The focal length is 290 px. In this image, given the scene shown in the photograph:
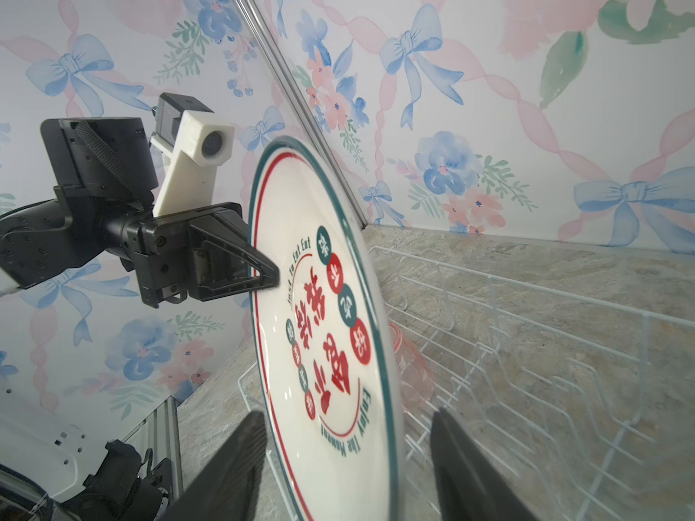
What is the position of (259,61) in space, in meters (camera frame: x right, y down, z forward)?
(-0.235, -0.495, 0.776)

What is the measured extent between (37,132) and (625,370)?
39.19 inches

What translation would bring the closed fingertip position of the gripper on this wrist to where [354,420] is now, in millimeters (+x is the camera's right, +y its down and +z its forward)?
(4, 14, 31)

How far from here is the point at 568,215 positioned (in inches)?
19.17

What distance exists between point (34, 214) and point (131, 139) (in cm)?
10.7

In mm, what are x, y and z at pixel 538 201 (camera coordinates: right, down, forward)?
(335, -97, 511)

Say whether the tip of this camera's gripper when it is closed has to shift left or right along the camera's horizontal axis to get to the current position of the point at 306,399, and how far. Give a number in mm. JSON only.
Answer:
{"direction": "left", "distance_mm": 24}

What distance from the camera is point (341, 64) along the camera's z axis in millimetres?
656

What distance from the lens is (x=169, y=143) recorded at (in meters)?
0.213

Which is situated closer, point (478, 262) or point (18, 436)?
point (18, 436)

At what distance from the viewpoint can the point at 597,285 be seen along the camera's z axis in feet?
1.344

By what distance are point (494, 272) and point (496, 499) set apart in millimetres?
517

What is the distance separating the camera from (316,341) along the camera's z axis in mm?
159

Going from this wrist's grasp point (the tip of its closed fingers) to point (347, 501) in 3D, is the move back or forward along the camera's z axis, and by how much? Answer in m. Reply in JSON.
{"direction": "forward", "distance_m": 0.035}

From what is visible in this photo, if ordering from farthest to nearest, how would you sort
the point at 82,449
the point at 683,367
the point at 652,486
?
the point at 82,449 > the point at 683,367 > the point at 652,486

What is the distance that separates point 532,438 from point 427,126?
0.515 meters

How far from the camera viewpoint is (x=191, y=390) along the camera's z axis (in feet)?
2.594

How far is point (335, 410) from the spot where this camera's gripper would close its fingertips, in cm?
5.2

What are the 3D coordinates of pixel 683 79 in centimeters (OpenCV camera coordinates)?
(36.0, -18.2, 31.4)

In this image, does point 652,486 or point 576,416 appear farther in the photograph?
point 576,416

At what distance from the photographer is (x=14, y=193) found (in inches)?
21.94

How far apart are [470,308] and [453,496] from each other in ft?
1.483

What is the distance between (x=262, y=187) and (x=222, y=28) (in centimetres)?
75.3

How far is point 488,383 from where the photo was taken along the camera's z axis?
386 mm

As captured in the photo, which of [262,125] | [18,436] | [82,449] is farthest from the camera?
[262,125]

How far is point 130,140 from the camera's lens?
0.251m

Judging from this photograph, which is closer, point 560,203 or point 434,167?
point 560,203
